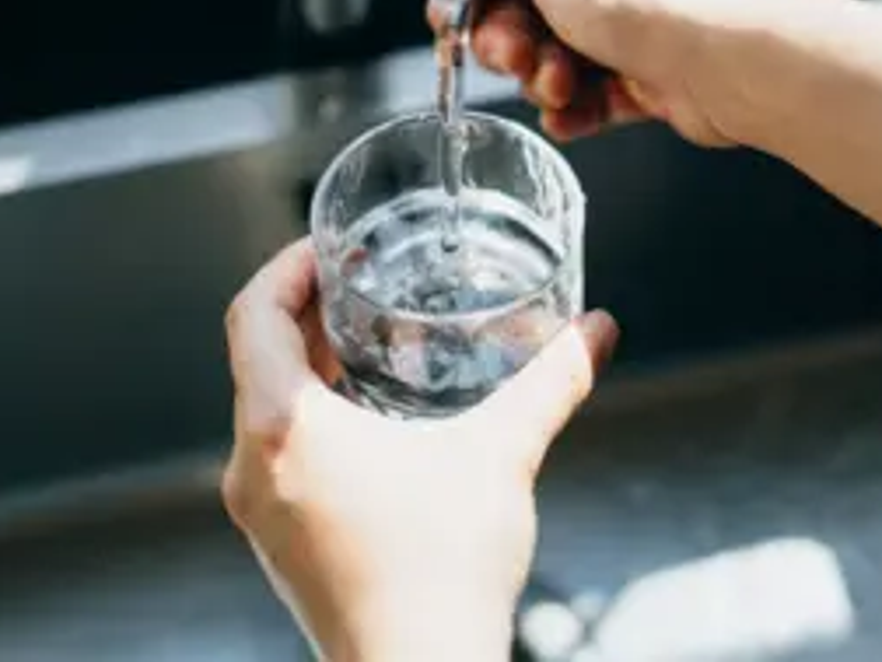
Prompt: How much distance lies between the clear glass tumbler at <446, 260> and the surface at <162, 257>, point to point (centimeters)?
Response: Straight line: 10.4 cm.

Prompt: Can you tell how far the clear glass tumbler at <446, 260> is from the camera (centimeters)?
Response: Roughly 102.5 cm from the viewpoint.

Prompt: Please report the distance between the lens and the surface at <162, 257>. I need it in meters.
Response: That's 1.083 m.

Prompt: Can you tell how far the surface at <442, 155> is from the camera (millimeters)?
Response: Estimated at 1015 mm.

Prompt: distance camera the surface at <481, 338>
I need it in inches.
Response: I'd say 38.0 in.

